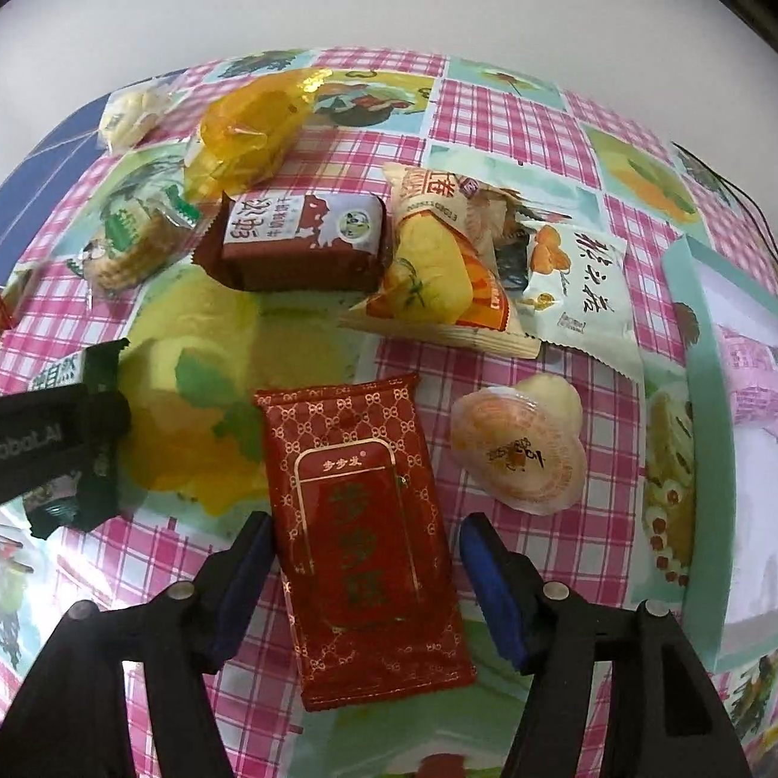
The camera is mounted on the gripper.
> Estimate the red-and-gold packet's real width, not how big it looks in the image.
Probably around 2.0 inches.
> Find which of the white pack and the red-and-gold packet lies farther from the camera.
The white pack, I'd say.
